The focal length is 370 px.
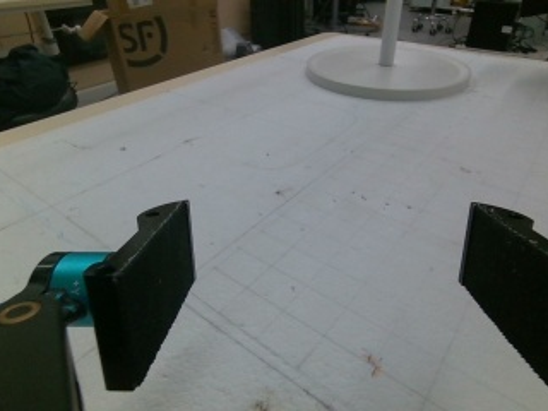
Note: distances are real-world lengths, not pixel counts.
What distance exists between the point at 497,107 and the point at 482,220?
36.2 centimetres

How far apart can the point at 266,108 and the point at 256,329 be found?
0.906ft

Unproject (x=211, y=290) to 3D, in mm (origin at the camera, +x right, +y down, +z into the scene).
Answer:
(-32, 43, 191)

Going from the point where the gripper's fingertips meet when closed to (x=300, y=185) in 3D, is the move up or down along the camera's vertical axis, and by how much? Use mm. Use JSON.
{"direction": "up", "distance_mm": 22}

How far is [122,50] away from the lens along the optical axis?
1.71m

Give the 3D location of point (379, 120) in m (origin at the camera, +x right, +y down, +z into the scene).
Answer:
(0.104, -0.084, 0.363)

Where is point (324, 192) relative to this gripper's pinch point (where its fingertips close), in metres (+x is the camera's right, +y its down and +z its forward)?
(0.021, -0.016, 0.148)

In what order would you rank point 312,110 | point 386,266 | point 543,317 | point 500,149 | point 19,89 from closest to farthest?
point 543,317, point 386,266, point 500,149, point 312,110, point 19,89

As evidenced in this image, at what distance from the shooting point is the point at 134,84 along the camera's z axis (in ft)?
5.92

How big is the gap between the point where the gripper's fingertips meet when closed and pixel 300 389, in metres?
0.07

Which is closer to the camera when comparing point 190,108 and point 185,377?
point 185,377

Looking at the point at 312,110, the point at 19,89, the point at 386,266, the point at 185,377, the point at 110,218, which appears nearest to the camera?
the point at 185,377

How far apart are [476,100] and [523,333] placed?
1.298ft

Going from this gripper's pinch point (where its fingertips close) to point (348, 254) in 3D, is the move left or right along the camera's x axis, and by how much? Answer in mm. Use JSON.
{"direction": "right", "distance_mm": 27}

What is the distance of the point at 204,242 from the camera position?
0.22 m

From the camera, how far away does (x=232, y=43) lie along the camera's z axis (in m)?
2.45

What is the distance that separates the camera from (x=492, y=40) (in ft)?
8.85

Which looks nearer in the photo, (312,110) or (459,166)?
(459,166)

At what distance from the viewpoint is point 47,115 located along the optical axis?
100.2 cm

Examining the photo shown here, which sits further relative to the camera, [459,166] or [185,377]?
[459,166]

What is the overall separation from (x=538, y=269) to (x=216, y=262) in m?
0.16

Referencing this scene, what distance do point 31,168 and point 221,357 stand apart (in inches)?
9.51

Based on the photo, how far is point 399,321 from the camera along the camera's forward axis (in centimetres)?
17.1

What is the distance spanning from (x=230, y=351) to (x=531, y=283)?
0.12 m

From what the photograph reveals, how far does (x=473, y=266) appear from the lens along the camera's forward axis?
3.99 inches

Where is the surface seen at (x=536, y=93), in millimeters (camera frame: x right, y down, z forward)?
(306, -131, 415)

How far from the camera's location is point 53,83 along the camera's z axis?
99.5cm
